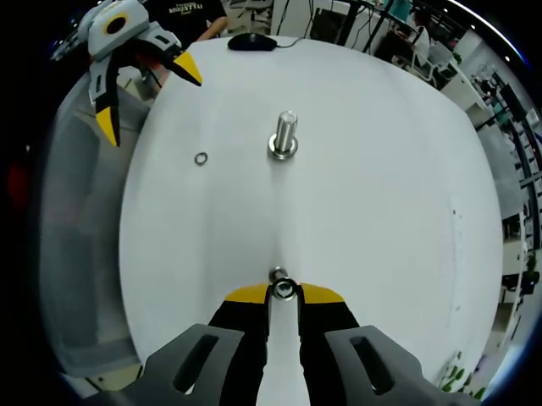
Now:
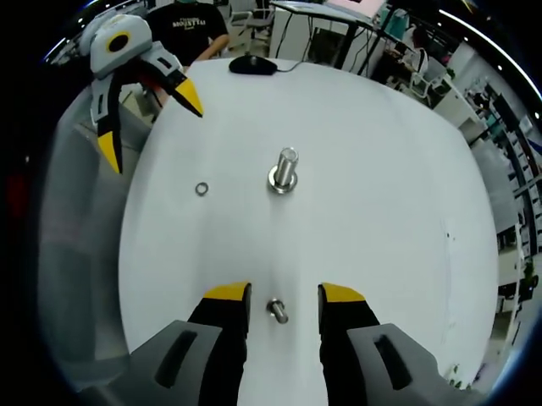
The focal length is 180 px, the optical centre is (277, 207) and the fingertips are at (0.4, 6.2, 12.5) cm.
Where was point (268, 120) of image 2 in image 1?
[268, 91]
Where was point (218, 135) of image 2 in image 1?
[218, 107]
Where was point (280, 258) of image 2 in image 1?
[282, 227]
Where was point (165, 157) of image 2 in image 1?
[164, 132]
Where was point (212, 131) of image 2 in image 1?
[211, 105]
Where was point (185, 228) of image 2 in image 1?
[184, 199]
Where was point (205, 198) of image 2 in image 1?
[204, 167]
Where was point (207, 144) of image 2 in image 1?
[206, 116]
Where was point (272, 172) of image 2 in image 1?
[272, 139]
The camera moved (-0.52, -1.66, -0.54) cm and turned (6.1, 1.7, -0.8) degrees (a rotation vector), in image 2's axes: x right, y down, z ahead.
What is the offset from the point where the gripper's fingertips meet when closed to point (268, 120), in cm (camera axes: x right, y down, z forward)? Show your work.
Match in image 1: (268, 91)
Lens distortion: too large to triangulate
Estimated depth ~ 27.0 cm
Right of the camera ~ -1.4 cm
Down from the camera ~ -14.2 cm
From the fingertips = (right, down, depth) - fingertips = (-1.4, -14.2, 27.0) - (0.4, 6.2, 12.5) = (-1.8, -20.4, 14.5) cm
Is that point where the fingertips would close? no
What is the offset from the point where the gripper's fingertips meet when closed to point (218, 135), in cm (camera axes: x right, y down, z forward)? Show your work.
Match in image 1: (218, 107)
Lens distortion: too large to triangulate
Estimated depth ~ 24.9 cm
Right of the camera ~ -8.9 cm
Down from the camera ~ -10.9 cm
From the fingertips = (right, down, depth) - fingertips = (-8.9, -10.9, 24.9) - (0.4, 6.2, 12.5) = (-9.3, -17.1, 12.4) cm
Is that point where the fingertips would close? no
